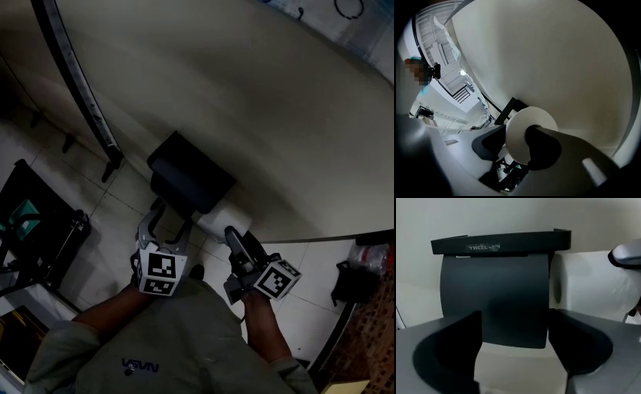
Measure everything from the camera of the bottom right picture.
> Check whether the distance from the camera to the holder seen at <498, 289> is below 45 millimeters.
No
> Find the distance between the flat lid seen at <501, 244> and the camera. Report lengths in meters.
About 0.101 meters
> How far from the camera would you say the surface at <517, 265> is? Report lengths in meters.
About 0.105 meters
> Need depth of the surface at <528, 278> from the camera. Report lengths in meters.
About 0.105 meters
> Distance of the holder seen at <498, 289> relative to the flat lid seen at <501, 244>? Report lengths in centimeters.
About 4.6 centimeters
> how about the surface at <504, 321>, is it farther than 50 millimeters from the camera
Yes
